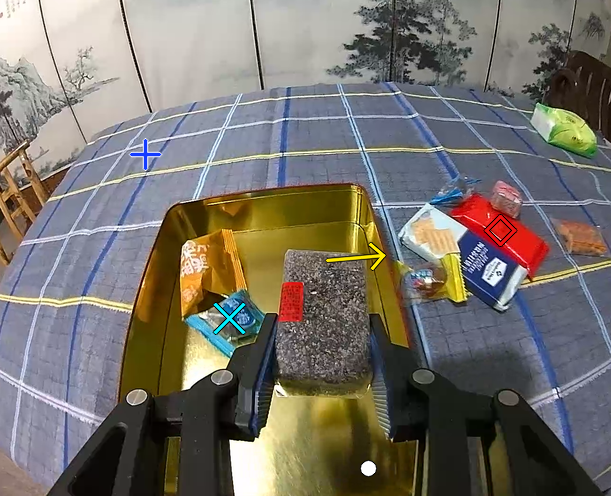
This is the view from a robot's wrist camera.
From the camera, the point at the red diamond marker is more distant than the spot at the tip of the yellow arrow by 50 millimeters.
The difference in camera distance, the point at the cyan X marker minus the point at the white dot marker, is 54 millimeters.
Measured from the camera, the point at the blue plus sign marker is 423 millimeters away.
